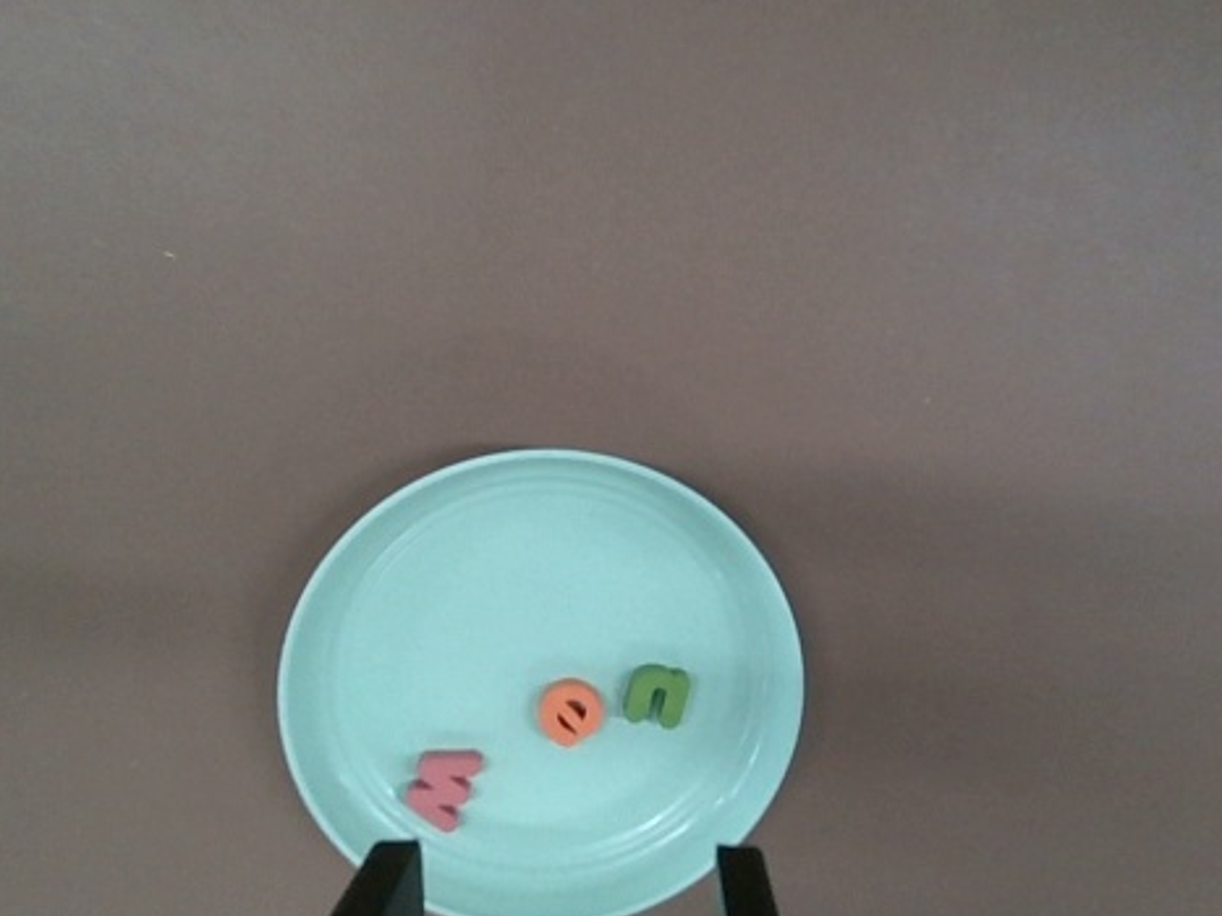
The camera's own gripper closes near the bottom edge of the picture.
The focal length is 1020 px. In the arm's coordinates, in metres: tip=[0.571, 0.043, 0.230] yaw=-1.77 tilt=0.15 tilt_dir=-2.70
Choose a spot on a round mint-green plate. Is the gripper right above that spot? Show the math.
Round mint-green plate: at (519, 569)
Where the gripper would land: (550, 547)
Gap right in the image ~ -0.012 m
Gap up in the image ~ -0.008 m
Image right, in the arm's axes = (cos(yaw), sin(yaw)) = (cos(-1.77), sin(-1.77)) = (-0.198, -0.980)
Image up, in the arm's axes = (-sin(yaw), cos(yaw)) = (0.980, -0.198)
Move = gap right * image right + gap up * image up = -0.012 * (-0.198, -0.980) + (-0.008) * (0.980, -0.198) = (-0.005, 0.013) m
Target = tip + move = (0.571, 0.043) + (-0.005, 0.013) = (0.566, 0.056) m
Distance to move = sqrt((-0.005)**2 + 0.013**2) = 0.014 m
Lined up (within 0.02 m)? 0.014 < 0.02, so yes
